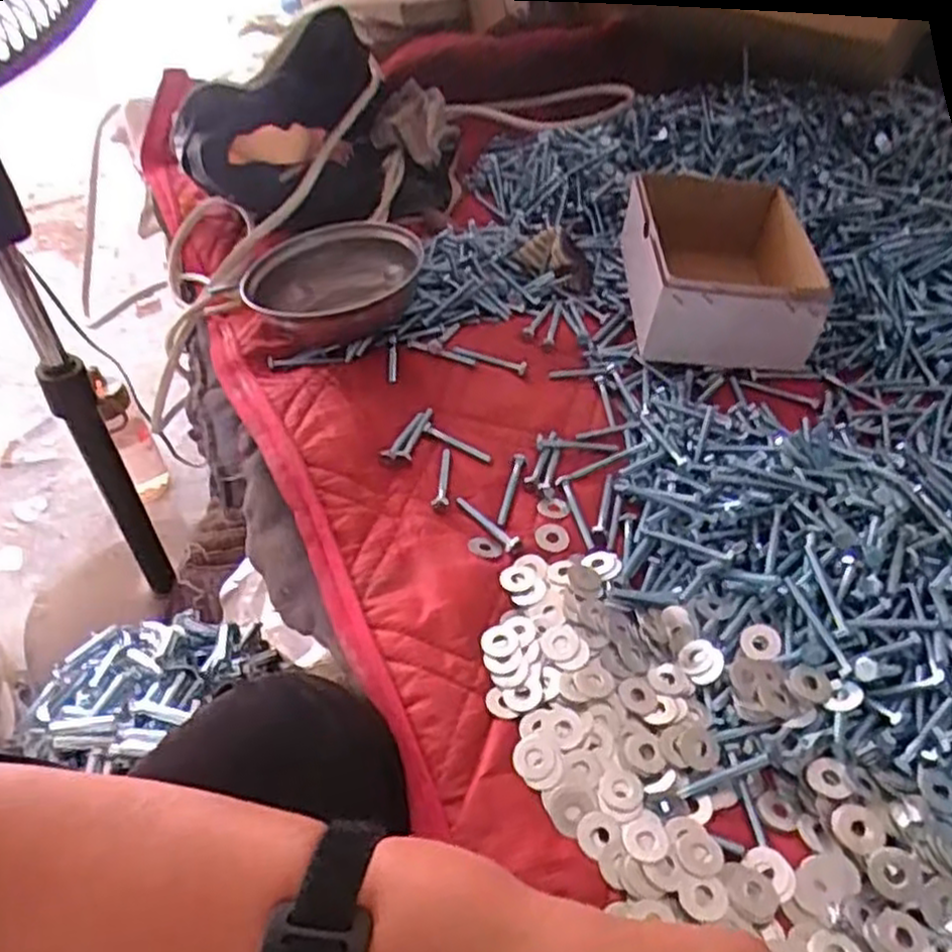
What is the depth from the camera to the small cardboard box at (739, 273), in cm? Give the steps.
Edge pixels: (626, 274), (827, 276)
Actual span across the line of sight: about 16.4 cm
Span in pixels = sqrt((827 - 626)^2 + (276 - 274)^2) = 201 px
Focal length: about 770 px
Distance from the camera = focal length * actual span / span in pixels = 770 * 16.4 / 201 = 62.8 cm
